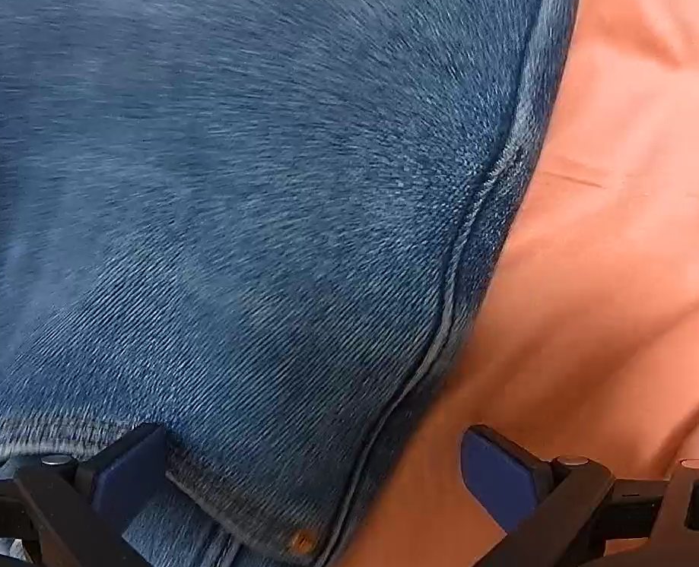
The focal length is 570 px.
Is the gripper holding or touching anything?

The left jaw is up against the edge of the denim and may be touching it, but nothing is clamped between the two jaws.

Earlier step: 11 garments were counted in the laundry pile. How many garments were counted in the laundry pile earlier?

11 garments were counted in the laundry pile.

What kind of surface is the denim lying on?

Orange fabric

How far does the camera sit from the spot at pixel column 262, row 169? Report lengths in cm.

14.5cm

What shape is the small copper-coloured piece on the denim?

Round

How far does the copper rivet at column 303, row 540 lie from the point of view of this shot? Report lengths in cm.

14.4cm

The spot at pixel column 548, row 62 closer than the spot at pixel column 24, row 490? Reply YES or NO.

NO

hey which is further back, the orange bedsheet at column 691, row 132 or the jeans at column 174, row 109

the jeans

